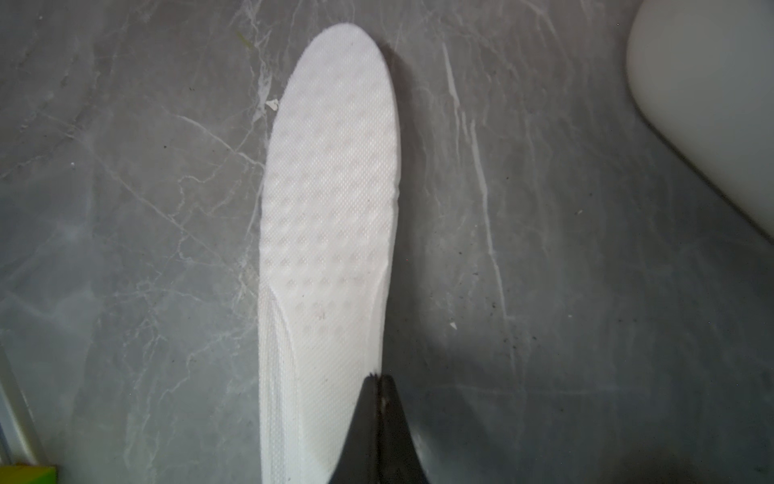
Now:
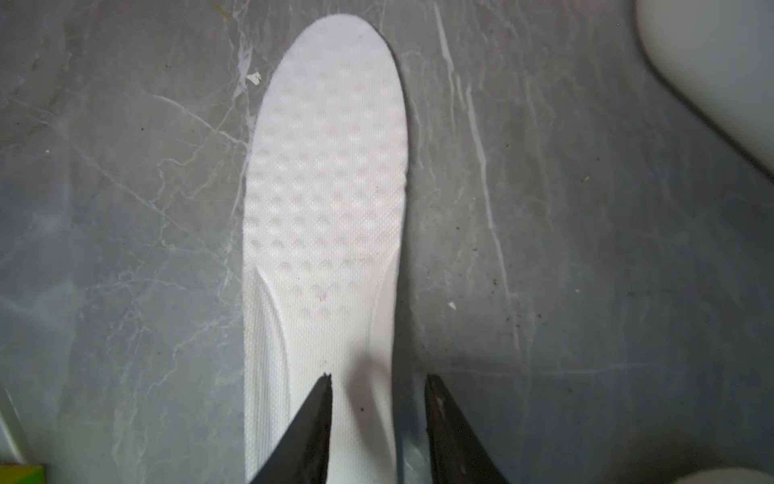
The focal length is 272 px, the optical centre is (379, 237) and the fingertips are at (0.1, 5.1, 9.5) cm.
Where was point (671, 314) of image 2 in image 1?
[655, 341]
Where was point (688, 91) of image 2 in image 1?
[671, 138]
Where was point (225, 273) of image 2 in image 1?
[240, 287]
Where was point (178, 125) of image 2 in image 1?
[199, 144]
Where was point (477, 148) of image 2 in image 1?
[479, 179]
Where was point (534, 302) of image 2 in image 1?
[529, 325]
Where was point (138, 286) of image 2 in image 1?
[155, 296]
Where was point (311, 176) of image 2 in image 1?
[313, 194]
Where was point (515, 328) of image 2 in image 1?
[512, 349]
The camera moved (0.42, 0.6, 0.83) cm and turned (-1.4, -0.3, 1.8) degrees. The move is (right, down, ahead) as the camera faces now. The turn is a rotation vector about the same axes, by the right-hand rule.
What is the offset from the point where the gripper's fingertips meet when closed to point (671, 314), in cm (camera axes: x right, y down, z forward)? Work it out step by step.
Same point in image 1: (655, 341)
Lens distortion: small
Without the rotation = (655, 341) rotated by (1.4, 0.3, -1.8) degrees = (659, 325)
Shift in x = 659 - 671 = -12 px
Pixels from centre = 659 - 379 = 280 px
Depth = (focal length · move right - pixels from centre · move ahead) / shift = (272 · 0.42 - 280 · 0.83) / (-12) = (114.24 - 232.4) / (-12) = -118.16 / (-12) = 9.8 cm
Right of the camera ≈ 10.6 cm
Down from the camera ≈ 2.6 cm
Offset = (right, down, depth) - fingertips = (10.6, 2.6, 9.8) - (0.1, 5.1, 9.5) = (10.5, -2.5, 0.3) cm
Is that point where the fingertips would close? no
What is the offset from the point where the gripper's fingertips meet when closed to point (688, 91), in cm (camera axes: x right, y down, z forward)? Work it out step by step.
Same point in image 1: (671, 138)
Lens distortion: small
Without the rotation = (671, 138) rotated by (1.4, 0.3, -1.8) degrees = (674, 120)
Shift in y = 120 - 91 = 29 px
Pixels from centre = 120 - 237 = -117 px
Depth = (focal length · move down - pixels from centre · move ahead) / shift = (272 · 0.6 - (-117) · 0.83) / 29 = (163.2 - (-97.11)) / 29 = 260.31 / 29 = 9.0 cm
Right of the camera ≈ 10.3 cm
Down from the camera ≈ -4.5 cm
Offset = (right, down, depth) - fingertips = (10.3, -4.5, 9.0) - (0.1, 5.1, 9.5) = (10.2, -9.6, -0.5) cm
Is that point where the fingertips would close? no
